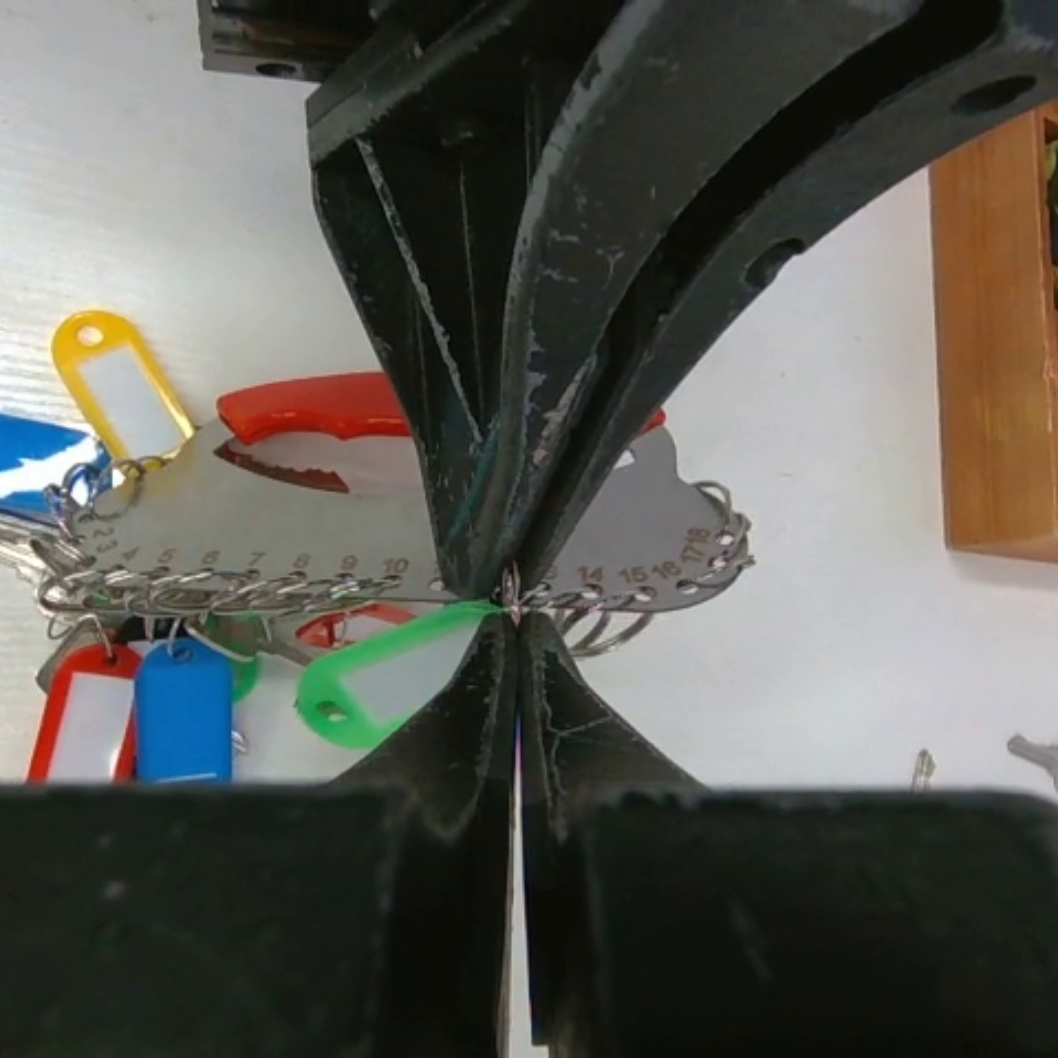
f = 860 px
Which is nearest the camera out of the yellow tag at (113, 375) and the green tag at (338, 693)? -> the green tag
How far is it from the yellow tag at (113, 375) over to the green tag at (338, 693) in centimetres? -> about 12.0 cm
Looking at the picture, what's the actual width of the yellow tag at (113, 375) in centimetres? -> about 2.2 cm
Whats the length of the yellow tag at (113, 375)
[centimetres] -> about 4.0 cm
